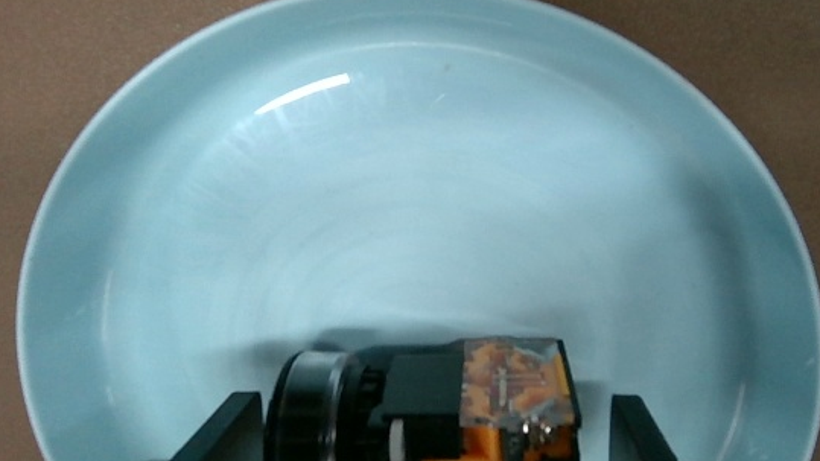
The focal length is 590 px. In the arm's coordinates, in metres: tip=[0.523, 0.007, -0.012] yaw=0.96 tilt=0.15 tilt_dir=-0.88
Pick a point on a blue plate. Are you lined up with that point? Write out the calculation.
Blue plate: at (358, 166)
Going straight down, the gripper lands at: (436, 427)
Error right in the image ≈ -0.014 m
Error up in the image ≈ 0.076 m
Image right, in the arm's axes = (cos(yaw), sin(yaw)) = (cos(0.96), sin(0.96)) = (0.574, 0.819)
Image up, in the arm's axes = (-sin(yaw), cos(yaw)) = (-0.819, 0.574)
Move = error right × image right + error up × image up = -0.014 × (0.574, 0.819) + 0.076 × (-0.819, 0.574) = (-0.070, 0.032) m
New position = tip + move = (0.523, 0.007) + (-0.070, 0.032) = (0.453, 0.039) m
Distance to move = √((-0.070)² + 0.032²) = 0.077 m
Lined up (within 0.02 m)? 0.077 ≥ 0.02, so no
